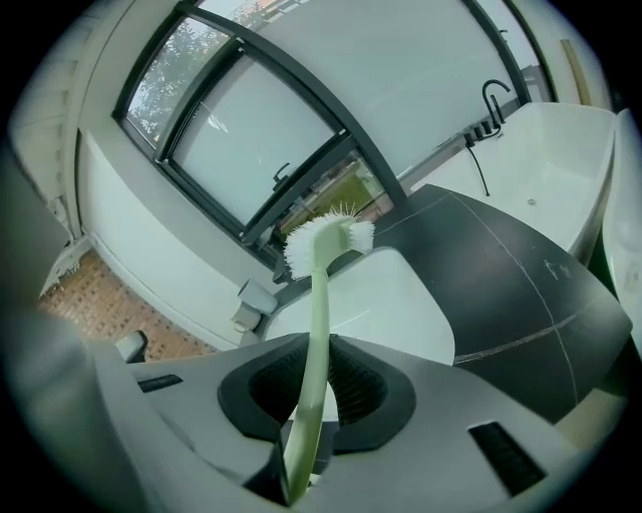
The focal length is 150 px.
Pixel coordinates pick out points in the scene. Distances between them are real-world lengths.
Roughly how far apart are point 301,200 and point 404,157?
30.77 inches

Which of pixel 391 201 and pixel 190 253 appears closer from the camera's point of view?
pixel 190 253

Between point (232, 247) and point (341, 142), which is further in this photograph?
point (232, 247)

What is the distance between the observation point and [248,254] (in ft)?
3.533

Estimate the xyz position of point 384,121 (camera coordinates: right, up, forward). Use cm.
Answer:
(42.2, 86.1, 72.3)

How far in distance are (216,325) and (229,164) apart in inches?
55.29

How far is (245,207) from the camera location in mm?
1001

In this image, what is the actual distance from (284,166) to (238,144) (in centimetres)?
34.4

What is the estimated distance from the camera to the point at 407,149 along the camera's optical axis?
81.2 cm

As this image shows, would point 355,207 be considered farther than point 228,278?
Yes

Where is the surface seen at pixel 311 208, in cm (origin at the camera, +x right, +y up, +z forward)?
(-4.7, 34.8, 105.4)

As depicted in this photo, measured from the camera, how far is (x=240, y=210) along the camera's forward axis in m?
1.008

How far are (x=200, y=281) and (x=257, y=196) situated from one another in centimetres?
69.8

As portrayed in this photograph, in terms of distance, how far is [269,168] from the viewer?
34.24 inches

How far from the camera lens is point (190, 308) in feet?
3.672

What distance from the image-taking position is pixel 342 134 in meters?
0.729

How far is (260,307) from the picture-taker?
0.503 m
